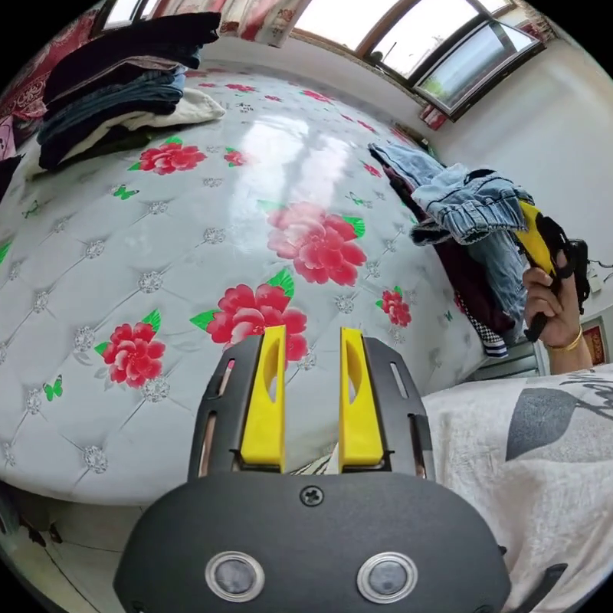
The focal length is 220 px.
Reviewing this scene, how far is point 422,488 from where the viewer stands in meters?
0.040

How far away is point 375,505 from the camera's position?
1.48 inches

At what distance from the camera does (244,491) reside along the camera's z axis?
4.2 centimetres

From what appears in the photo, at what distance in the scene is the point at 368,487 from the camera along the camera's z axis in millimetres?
42

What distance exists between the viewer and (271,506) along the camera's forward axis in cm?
3.9

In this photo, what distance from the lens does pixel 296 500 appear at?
4.0 cm

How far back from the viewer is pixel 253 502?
0.039m

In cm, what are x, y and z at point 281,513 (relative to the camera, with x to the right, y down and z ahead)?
(-0.7, 5.0, 3.7)

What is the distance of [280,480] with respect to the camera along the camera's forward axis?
1.78 inches

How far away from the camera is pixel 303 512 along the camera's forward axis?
1.47 inches
